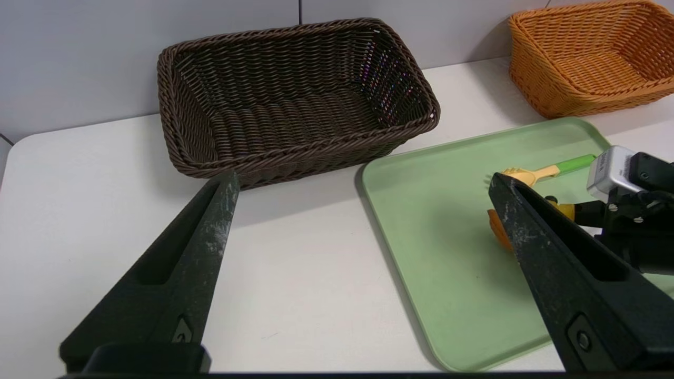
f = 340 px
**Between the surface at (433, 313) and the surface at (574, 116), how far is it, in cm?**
The distance is about 39.3 cm.

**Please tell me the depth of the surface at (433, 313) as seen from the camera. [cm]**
It's roughly 36.2 cm from the lens.

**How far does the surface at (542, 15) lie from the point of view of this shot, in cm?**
Looks like 53.5 cm.

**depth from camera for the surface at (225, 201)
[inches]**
Approximately 4.2 in.

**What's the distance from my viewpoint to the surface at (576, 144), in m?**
Close to 0.503 m.

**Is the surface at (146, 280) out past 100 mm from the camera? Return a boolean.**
False

